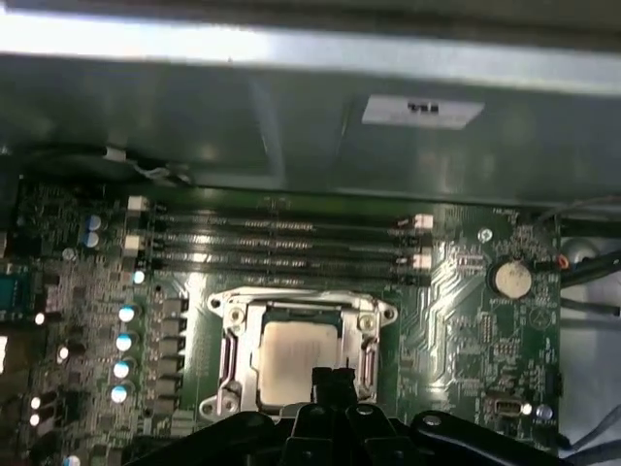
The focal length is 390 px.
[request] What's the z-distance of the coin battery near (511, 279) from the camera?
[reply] Its depth is about 20.6 centimeters.
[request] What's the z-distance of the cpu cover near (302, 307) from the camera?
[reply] Its depth is about 20.6 centimeters.
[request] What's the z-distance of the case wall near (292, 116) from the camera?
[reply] Its depth is about 11.3 centimeters.
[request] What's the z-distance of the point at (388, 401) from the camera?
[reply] Its depth is about 20.6 centimeters.
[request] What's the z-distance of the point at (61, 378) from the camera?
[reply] Its depth is about 20.3 centimeters.
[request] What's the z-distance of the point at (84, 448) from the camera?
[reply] Its depth is about 20.0 centimeters.
